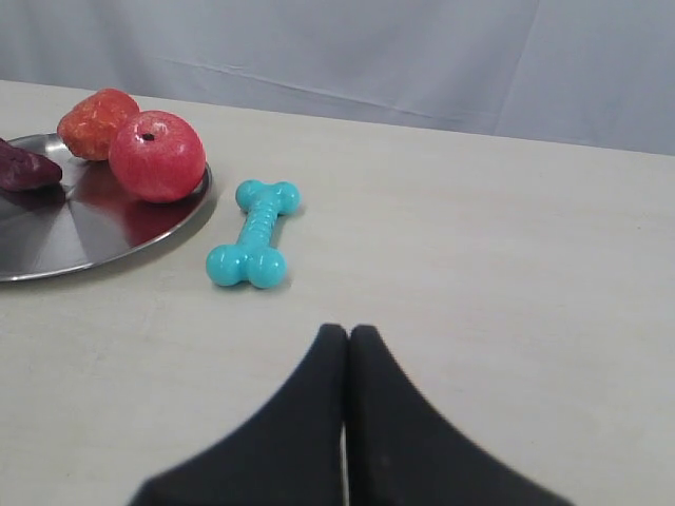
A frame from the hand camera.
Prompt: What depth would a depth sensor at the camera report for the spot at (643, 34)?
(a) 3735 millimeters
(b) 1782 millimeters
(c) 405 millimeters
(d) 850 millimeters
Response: d

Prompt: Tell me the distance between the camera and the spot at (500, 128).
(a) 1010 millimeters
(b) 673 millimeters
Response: a

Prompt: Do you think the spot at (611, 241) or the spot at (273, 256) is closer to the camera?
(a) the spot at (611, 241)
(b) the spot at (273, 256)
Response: b

